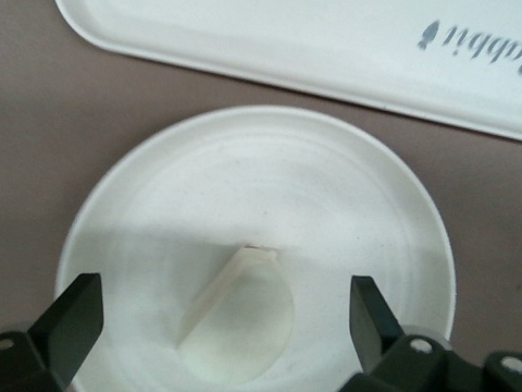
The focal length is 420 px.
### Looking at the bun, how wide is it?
~6.5 centimetres

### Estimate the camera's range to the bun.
~20.8 centimetres

